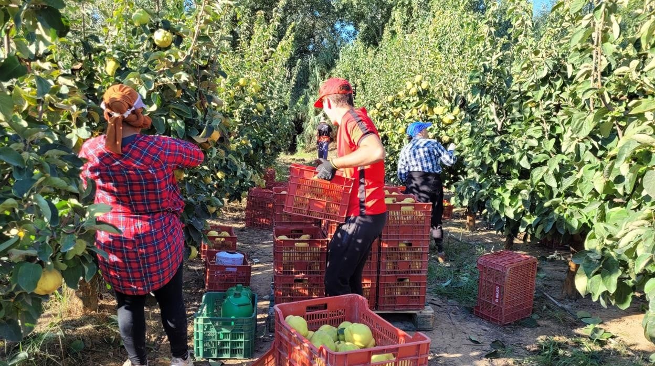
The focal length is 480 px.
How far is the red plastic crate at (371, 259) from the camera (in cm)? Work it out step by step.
Edge pixels: (373, 243), (370, 275)
Physical size ≈ 25.2 cm
Size in the image = √((373 - 370)² + (275 - 243)²) = 32 px
Distance = focal length × physical size / size in the image = 480 × 25.2 / 32 = 378.0 cm
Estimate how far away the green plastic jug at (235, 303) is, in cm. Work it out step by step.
Edge pixels: (221, 307), (253, 306)
Physical size ≈ 21.8 cm
Size in the image = √((253 - 221)² + (307 - 306)²) = 32 px
Distance = focal length × physical size / size in the image = 480 × 21.8 / 32 = 327.0 cm
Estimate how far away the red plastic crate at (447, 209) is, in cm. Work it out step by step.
Edge pixels: (447, 200), (446, 219)
Physical size ≈ 31.6 cm
Size in the image = √((447 - 446)² + (219 - 200)²) = 19 px
Distance = focal length × physical size / size in the image = 480 × 31.6 / 19 = 798.3 cm
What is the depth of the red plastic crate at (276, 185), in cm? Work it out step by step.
Edge pixels: (265, 186), (287, 184)
Physical size ≈ 36.7 cm
Size in the image = √((287 - 265)² + (186 - 184)²) = 22 px
Distance = focal length × physical size / size in the image = 480 × 36.7 / 22 = 800.7 cm
